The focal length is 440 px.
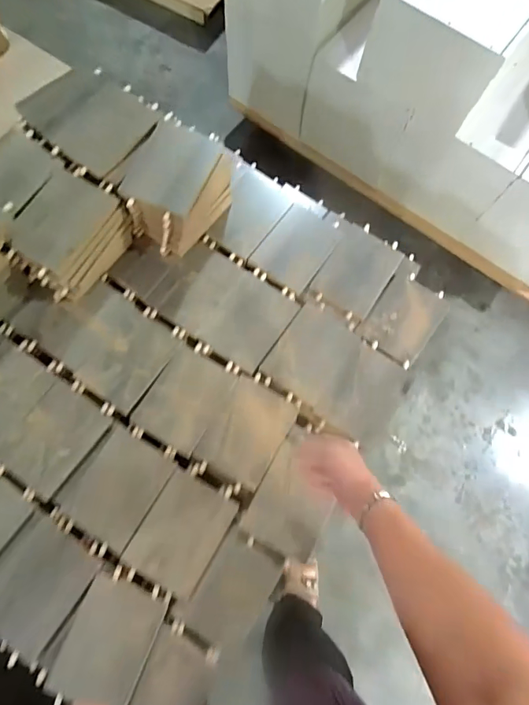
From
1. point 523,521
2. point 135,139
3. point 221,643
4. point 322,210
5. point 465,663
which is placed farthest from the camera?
point 523,521

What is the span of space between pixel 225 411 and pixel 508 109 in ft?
3.42

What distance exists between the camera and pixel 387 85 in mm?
1087

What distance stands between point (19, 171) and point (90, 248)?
16.4 cm

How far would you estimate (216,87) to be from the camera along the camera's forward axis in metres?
1.58

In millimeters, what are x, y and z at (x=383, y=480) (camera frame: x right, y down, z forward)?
(342, 367, 1256)

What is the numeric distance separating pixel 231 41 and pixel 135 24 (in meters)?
0.68

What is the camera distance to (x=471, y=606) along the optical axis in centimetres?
32.0

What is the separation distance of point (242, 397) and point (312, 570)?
61.9 cm

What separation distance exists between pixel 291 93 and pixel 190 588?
126.9 cm

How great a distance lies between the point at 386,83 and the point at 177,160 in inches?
26.21

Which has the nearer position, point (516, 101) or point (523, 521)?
point (516, 101)

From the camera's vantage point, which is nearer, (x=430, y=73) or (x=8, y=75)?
(x=430, y=73)

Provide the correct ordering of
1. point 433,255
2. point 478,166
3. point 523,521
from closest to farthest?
point 478,166 < point 523,521 < point 433,255

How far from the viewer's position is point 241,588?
676 millimetres

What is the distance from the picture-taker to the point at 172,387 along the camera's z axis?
2.421 ft

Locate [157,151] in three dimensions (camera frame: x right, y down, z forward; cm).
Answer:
(-18.0, -33.7, 73.4)

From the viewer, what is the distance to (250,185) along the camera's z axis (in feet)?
3.13

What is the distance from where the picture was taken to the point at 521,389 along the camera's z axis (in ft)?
4.48

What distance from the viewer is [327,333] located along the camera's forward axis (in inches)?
31.06

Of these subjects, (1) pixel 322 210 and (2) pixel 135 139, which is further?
(1) pixel 322 210

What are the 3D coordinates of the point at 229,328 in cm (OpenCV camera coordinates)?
(-6.2, -4.3, 77.8)

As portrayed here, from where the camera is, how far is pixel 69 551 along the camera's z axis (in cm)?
67.5
